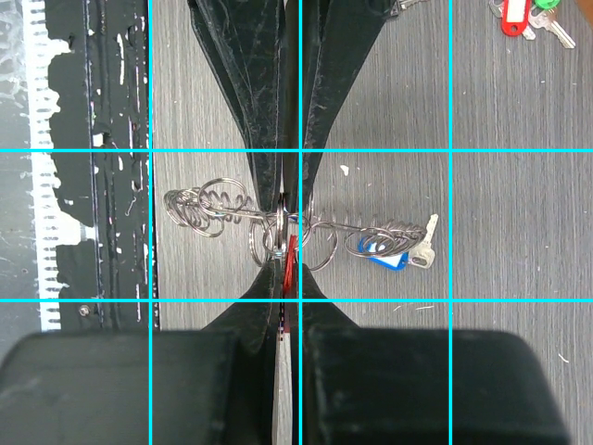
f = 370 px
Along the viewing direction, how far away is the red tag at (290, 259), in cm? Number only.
12.5
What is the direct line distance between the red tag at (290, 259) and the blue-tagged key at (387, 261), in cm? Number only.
24.3
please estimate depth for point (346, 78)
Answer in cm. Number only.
9.8
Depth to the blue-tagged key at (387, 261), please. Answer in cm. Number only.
34.9
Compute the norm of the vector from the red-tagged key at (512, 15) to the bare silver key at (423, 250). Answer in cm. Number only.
23.0
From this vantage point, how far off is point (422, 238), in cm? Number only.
34.8
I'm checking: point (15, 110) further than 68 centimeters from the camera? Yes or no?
no
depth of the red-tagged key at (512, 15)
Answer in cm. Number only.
33.0
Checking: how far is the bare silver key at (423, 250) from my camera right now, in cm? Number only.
34.9
